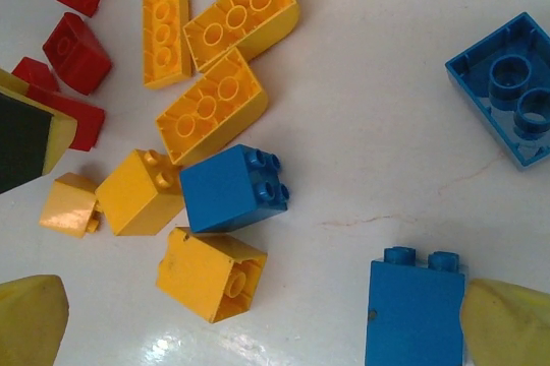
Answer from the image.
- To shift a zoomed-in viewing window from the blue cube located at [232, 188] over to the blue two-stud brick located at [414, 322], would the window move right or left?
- right
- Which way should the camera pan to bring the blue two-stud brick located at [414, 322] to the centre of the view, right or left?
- right
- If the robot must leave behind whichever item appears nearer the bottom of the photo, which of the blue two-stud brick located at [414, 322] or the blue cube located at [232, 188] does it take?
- the blue cube
